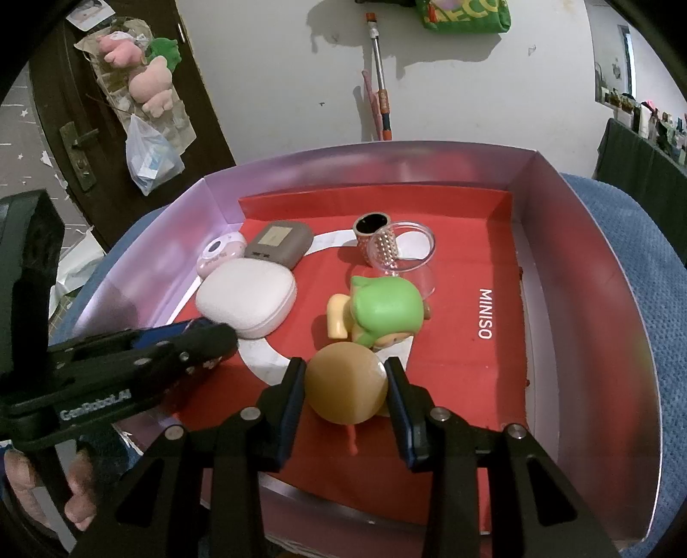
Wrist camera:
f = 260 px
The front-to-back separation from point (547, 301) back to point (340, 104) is 74.9 centimeters.
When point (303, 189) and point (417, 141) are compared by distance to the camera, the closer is point (417, 141).
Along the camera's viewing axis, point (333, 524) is 8.4 centimeters out.
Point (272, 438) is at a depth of 7.0 centimeters.
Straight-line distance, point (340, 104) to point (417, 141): 99.1 centimeters.
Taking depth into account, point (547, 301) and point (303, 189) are 21.2 centimeters apart.
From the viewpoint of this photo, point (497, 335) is 12.5 centimeters away.
